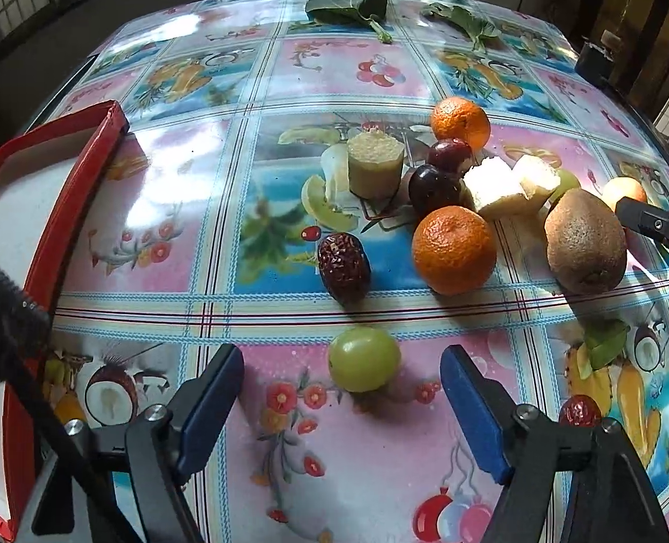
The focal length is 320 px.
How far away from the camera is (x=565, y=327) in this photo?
12.6 cm

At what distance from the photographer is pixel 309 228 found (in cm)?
15.0

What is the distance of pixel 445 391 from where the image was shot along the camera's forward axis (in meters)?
0.109

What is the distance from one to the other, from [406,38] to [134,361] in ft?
1.199

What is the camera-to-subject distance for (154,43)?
0.952 ft

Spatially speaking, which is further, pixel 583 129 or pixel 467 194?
pixel 583 129

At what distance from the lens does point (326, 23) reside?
0.287 metres

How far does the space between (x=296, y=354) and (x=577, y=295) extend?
14.7 cm

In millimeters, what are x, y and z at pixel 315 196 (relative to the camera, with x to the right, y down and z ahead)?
(-10, -38, 159)

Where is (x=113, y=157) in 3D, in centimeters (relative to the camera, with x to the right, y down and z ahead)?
(-16.4, -8.2, 18.1)

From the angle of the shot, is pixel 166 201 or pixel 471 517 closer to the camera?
pixel 471 517

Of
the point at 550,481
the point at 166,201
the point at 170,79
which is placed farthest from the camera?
the point at 170,79

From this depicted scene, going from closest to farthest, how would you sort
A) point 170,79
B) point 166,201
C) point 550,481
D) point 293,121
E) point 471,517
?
1. point 550,481
2. point 471,517
3. point 166,201
4. point 293,121
5. point 170,79

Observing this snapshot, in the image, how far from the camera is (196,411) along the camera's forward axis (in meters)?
0.075

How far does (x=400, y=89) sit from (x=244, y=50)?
6.64 inches

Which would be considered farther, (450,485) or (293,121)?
(293,121)

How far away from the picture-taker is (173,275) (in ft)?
0.454

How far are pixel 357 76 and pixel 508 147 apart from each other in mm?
128

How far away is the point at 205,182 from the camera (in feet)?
0.542

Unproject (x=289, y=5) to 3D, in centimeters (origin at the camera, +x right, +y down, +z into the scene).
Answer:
(-6.4, -35.7, 31.3)

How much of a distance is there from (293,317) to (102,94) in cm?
33.5

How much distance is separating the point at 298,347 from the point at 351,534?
0.080 meters

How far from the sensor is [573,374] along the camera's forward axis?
11.4 cm
